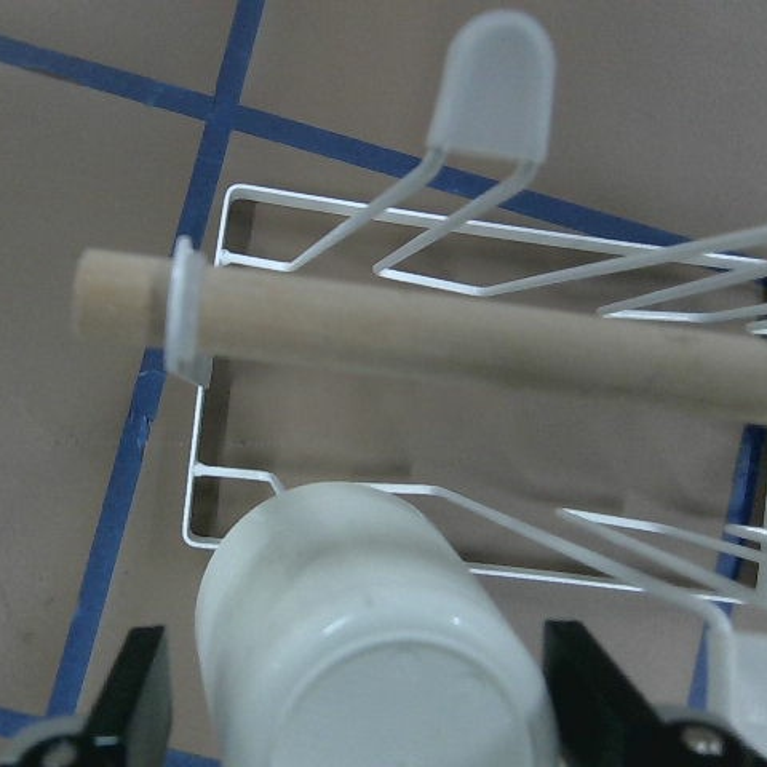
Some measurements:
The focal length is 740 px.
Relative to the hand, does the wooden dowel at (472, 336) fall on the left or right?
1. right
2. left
1.
